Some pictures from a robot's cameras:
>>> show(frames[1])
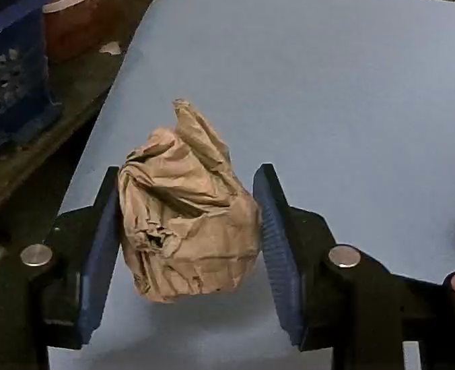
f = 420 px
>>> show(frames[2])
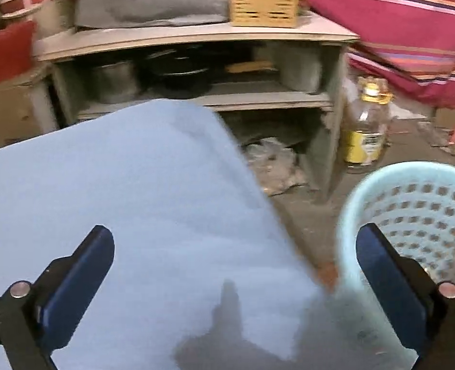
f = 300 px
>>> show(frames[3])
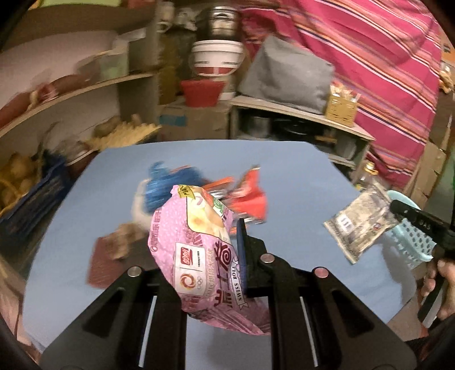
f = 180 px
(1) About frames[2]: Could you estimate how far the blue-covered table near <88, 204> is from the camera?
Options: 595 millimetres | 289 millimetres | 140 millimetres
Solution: 289 millimetres
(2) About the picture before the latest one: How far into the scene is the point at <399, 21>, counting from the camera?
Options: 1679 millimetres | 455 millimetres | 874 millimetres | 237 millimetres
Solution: 874 millimetres
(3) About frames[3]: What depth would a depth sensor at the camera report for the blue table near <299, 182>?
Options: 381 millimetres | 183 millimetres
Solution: 381 millimetres
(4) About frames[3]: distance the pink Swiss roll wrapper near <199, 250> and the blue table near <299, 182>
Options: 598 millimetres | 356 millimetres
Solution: 356 millimetres
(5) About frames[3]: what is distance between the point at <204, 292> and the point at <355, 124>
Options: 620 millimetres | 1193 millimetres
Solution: 1193 millimetres
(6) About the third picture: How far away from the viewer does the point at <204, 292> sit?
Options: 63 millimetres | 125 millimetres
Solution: 63 millimetres
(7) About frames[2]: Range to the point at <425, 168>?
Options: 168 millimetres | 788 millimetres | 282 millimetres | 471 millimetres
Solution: 282 millimetres
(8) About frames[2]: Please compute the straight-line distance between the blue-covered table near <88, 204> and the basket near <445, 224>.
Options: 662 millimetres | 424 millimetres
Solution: 424 millimetres
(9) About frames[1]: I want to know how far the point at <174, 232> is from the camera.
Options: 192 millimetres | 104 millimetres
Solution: 104 millimetres
